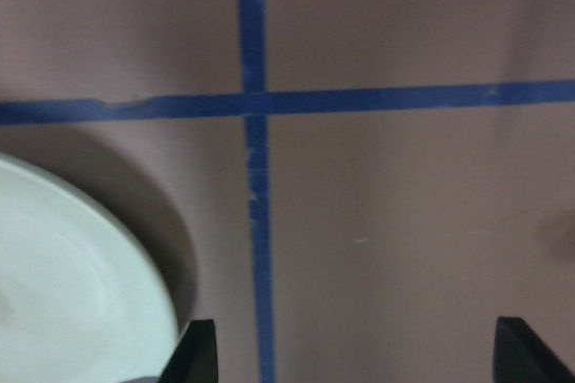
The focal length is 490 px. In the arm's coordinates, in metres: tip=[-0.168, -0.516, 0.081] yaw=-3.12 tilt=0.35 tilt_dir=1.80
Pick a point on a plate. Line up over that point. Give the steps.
Plate: at (75, 313)
Spot straight below the gripper: (333, 204)
Offset right in the picture ≈ -0.132 m
Offset up in the picture ≈ -0.052 m
Picture right, in the arm's axes = (cos(yaw), sin(yaw)) = (cos(-3.12), sin(-3.12)) = (-1.000, -0.022)
Picture up, in the arm's axes = (-sin(yaw), cos(yaw)) = (0.022, -1.000)
Move = offset right * picture right + offset up * picture up = -0.132 * (-1.000, -0.022) + (-0.052) * (0.022, -1.000) = (0.131, 0.055) m
New position = tip + move = (-0.168, -0.516) + (0.131, 0.055) = (-0.037, -0.461) m
Distance to move = sqrt(0.131^2 + 0.055^2) = 0.142 m
Already lined up (within 0.02 m)? 0.142 >= 0.02, so no
